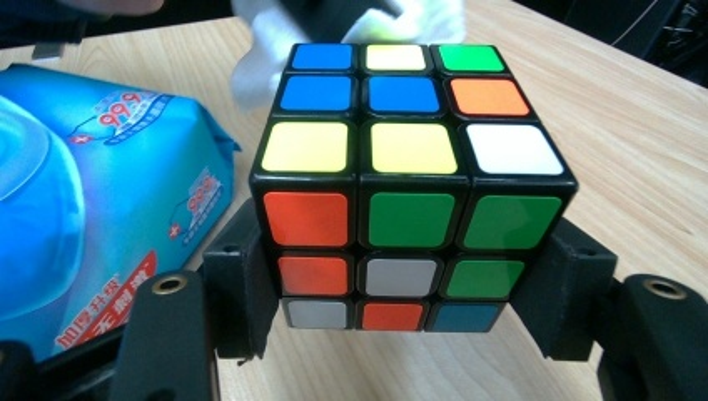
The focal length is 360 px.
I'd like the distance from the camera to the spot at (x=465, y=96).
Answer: ~0.071 meters
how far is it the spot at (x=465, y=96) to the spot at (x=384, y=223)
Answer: ~0.030 meters
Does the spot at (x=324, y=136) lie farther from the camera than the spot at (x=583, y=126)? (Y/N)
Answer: N
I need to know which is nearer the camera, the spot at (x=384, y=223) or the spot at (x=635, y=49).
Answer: the spot at (x=384, y=223)
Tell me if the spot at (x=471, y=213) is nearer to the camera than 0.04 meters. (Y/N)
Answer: N
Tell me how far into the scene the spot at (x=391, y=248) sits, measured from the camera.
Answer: ~0.067 meters
